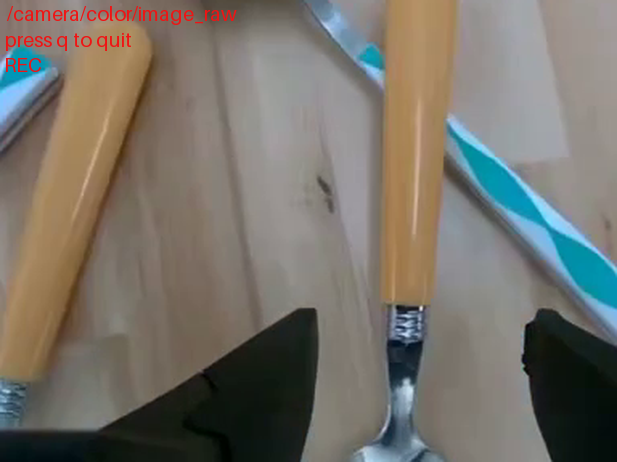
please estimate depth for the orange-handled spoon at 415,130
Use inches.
5.3
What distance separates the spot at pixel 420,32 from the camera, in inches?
5.4
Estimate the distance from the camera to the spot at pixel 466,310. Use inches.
5.6
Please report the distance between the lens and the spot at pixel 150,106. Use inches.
5.9
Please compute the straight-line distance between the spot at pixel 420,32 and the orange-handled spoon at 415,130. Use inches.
1.1
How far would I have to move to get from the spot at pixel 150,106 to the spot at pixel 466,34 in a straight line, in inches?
3.7
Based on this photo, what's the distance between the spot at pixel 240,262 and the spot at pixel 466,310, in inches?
2.5
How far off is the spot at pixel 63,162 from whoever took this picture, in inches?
5.6
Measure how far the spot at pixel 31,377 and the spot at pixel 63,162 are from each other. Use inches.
2.2
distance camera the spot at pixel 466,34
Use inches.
6.0
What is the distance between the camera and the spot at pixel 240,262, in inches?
5.7
